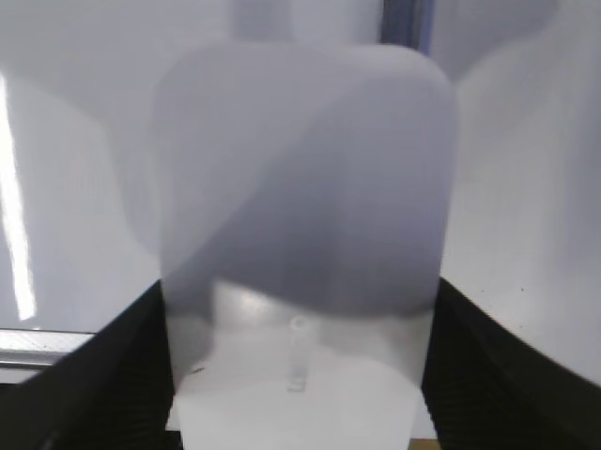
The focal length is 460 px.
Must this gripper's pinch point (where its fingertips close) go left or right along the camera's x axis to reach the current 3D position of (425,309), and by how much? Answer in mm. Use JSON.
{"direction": "right", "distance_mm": 29}

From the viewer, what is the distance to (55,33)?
0.576 ft

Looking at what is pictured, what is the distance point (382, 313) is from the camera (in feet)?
0.349

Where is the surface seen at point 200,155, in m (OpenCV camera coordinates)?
(-0.021, -0.011, 0.093)

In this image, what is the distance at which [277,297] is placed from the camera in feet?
0.336

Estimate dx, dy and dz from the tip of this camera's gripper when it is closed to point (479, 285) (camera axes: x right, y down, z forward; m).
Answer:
(0.082, 0.010, 0.090)

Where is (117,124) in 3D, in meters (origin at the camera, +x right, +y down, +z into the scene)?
(-0.074, -0.033, 0.185)

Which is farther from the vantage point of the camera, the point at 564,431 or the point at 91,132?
the point at 91,132

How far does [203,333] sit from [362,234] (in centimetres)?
4.3

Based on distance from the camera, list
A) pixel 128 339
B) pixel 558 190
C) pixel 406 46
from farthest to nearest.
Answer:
pixel 558 190 > pixel 406 46 > pixel 128 339

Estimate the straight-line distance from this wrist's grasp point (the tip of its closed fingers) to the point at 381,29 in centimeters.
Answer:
10.9

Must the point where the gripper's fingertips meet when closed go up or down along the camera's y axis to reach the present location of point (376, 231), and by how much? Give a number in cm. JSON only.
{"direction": "up", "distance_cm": 2.0}

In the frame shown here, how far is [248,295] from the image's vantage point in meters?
0.102

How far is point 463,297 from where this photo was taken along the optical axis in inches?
4.09

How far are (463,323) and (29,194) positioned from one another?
0.180 meters

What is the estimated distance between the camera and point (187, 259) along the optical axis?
0.099 metres

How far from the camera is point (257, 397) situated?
0.379ft

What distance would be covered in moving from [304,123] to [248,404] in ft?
0.238

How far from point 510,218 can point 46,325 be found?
212 millimetres

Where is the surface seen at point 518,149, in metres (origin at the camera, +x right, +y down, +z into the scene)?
(0.089, -0.024, 0.192)

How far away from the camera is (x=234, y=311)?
104 millimetres

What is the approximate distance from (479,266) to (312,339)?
12.8cm

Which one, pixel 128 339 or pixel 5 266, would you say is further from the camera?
pixel 5 266

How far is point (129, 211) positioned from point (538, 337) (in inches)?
7.70

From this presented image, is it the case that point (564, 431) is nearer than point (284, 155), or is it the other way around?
point (564, 431)

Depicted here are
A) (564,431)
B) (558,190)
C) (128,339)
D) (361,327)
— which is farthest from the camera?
(558,190)

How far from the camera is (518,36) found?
0.178 m
